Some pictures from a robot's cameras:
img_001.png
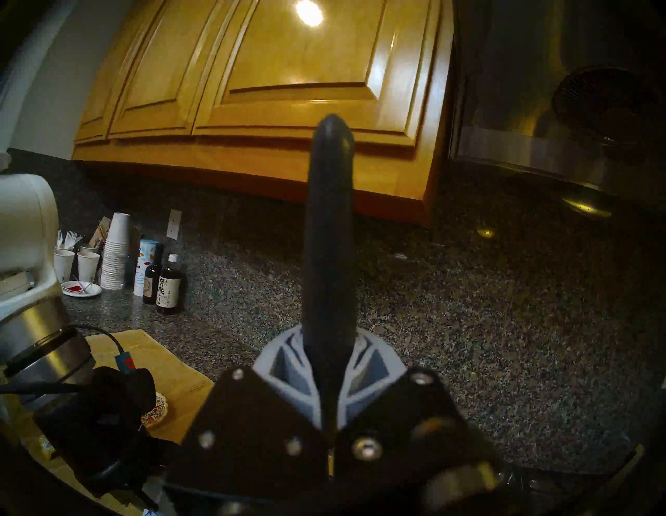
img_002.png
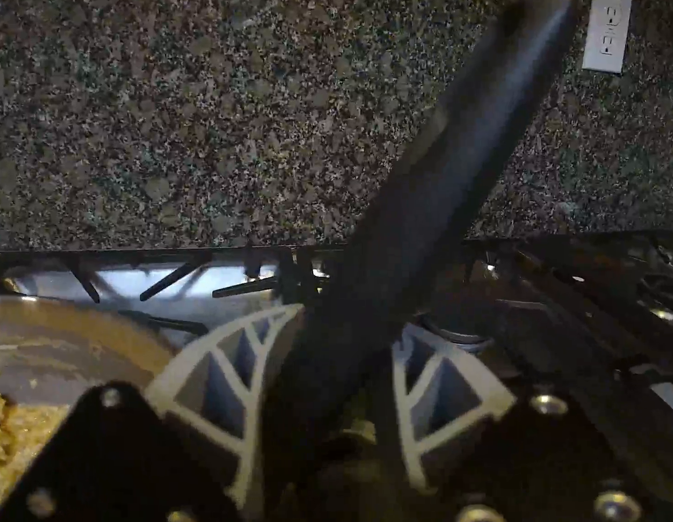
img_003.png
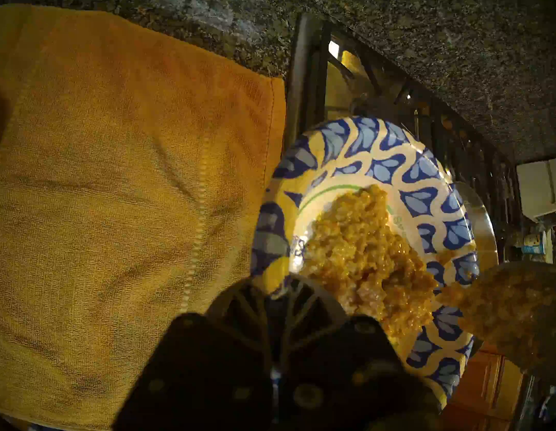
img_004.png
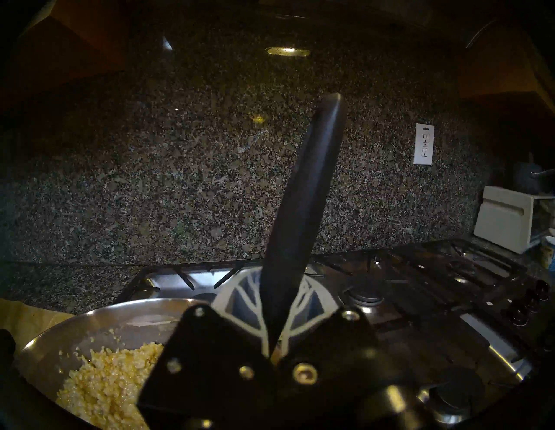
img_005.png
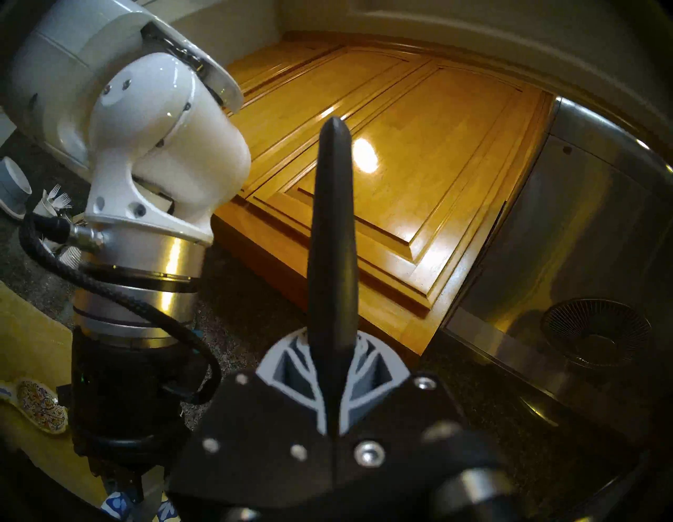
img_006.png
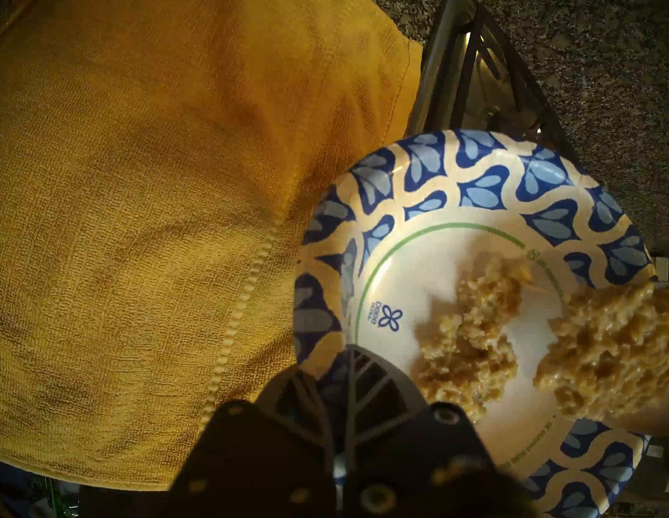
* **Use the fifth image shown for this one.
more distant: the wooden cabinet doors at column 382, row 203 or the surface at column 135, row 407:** the wooden cabinet doors at column 382, row 203
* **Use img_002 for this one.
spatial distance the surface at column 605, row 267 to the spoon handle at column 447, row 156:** 50.2cm
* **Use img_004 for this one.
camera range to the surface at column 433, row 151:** 55.7cm
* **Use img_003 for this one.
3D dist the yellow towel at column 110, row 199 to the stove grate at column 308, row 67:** 31.5cm
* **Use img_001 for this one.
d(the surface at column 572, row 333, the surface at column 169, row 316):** 110.9cm
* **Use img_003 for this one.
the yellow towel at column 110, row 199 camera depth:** 21.4cm
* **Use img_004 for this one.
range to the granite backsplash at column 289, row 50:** 43.4cm
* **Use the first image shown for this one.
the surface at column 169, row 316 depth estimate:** 81.1cm
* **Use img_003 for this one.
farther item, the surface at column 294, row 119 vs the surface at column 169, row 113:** the surface at column 294, row 119
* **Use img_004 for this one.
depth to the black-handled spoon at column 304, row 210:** 8.9cm
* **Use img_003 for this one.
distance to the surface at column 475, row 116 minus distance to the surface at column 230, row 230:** 36.1cm
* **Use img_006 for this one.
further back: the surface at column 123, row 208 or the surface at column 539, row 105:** the surface at column 539, row 105
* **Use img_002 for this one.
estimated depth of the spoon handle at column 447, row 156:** 7.3cm
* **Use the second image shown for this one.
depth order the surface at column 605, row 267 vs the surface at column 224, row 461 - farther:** the surface at column 605, row 267
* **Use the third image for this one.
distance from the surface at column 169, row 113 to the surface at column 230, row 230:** 13.9cm
